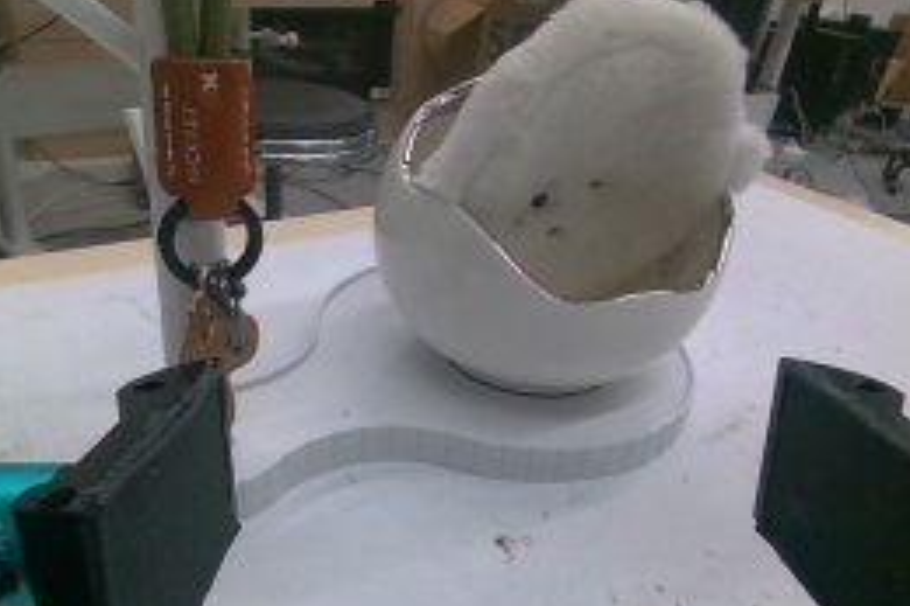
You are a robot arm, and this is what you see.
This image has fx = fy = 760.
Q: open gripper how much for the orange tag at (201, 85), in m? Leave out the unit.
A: 0.023
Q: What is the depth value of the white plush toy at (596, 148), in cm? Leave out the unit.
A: 25.6
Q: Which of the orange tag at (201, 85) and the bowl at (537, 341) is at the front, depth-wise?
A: orange tag
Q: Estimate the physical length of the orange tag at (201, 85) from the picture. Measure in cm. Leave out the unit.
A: 3.9
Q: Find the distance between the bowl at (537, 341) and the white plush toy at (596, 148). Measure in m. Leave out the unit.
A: 0.068
